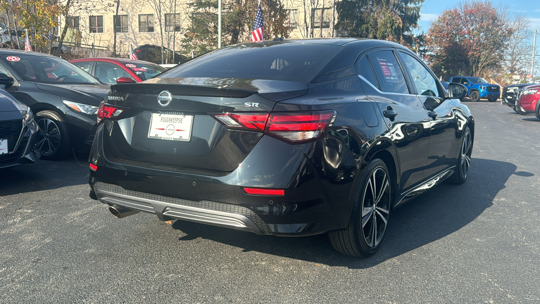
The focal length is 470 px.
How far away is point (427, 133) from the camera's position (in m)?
4.36

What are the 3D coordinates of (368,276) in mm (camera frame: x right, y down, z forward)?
(661, 840, 3188)

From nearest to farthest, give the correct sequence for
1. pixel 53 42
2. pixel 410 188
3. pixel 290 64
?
pixel 290 64 < pixel 410 188 < pixel 53 42

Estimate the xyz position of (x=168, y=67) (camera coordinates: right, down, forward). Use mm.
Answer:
(-3081, -2587, 14414)

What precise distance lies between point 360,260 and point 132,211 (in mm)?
1708

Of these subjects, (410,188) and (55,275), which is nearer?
(55,275)

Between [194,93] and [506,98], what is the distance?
1900 centimetres

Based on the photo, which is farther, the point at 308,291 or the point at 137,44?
the point at 137,44

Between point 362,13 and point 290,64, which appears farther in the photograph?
point 362,13

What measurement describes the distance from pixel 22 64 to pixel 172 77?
16.6 ft

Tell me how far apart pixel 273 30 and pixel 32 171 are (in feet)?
71.2

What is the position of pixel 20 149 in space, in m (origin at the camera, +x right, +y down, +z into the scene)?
(-2.81, -0.02, 5.32)

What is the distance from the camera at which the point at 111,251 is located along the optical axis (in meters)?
3.50

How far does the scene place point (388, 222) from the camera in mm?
4117

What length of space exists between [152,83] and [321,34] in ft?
108

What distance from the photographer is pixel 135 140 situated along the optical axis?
3.21 meters

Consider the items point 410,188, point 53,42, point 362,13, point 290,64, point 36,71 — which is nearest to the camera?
point 290,64

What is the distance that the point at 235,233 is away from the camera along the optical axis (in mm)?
3947

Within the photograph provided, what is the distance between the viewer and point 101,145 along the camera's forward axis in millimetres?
3418

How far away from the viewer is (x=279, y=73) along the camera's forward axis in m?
3.30

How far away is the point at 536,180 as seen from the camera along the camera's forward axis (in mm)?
6367

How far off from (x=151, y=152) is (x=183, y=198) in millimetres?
396

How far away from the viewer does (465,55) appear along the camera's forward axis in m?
44.9
